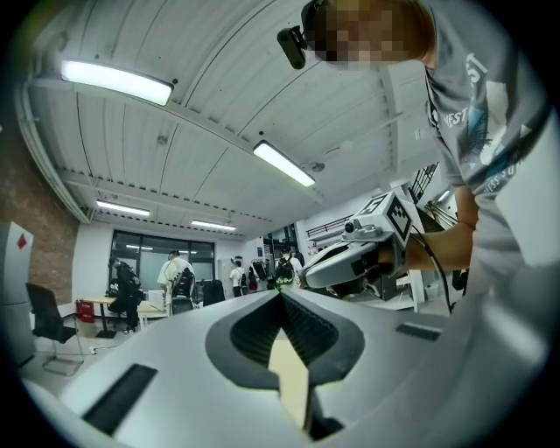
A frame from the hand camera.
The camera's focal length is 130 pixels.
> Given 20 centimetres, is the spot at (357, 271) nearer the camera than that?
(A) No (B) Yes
B
